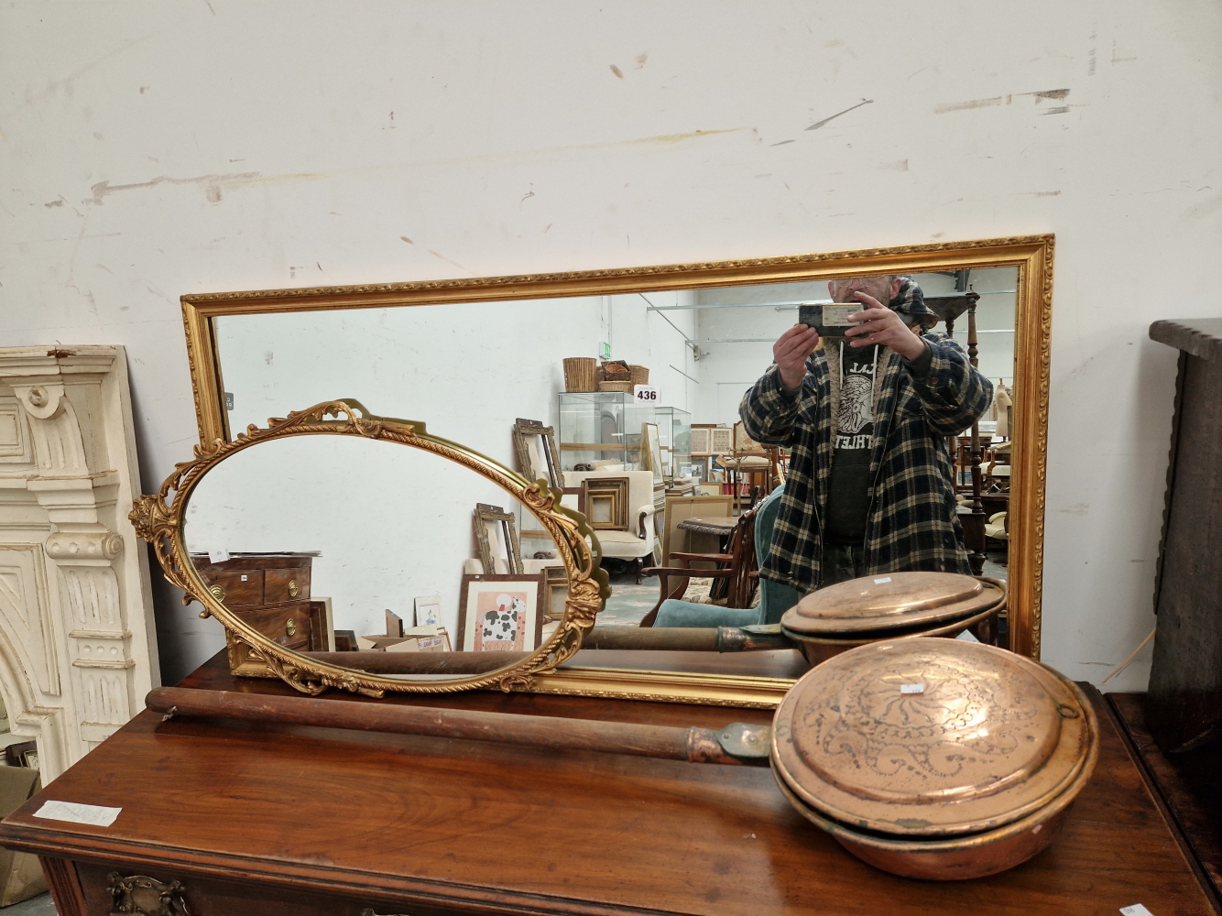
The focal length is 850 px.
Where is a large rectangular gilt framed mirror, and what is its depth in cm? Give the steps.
Location: (690, 376)
Endpoints: (194, 388), (1043, 407)
Apparent span = sqrt((1043 - 194)^2 + (407 - 388)^2) = 849 px
Physical span ≈ 113.7 cm
Distance from the camera = focal length * physical span / apparent span = 850 * 113.7 / 849 = 113.8 cm
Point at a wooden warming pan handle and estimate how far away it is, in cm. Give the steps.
Location: (476, 727)
Endpoints: (145, 703), (765, 751)
Apparent span = sqrt((765 - 145)^2 + (751 - 703)^2) = 622 px
Physical span ≈ 74.1 cm
Distance from the camera = focal length * physical span / apparent span = 850 * 74.1 / 622 = 101.3 cm
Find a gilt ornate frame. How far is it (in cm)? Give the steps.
Location: (713, 278)
Endpoints: (187, 321), (1042, 418)
Apparent span = sqrt((1042 - 187)^2 + (418 - 321)^2) = 860 px
Physical span ≈ 104.5 cm
Distance from the camera = focal length * physical span / apparent span = 850 * 104.5 / 860 = 103.3 cm
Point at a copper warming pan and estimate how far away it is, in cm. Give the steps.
Location: (827, 746)
Endpoints: (153, 703), (1091, 768)
Apparent span = sqrt((1091 - 153)^2 + (768 - 703)^2) = 940 px
Physical span ≈ 91.8 cm
Distance from the camera = focal length * physical span / apparent span = 850 * 91.8 / 940 = 83.0 cm
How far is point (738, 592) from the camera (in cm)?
113.8
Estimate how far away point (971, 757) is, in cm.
79.6
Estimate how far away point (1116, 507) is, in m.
1.028
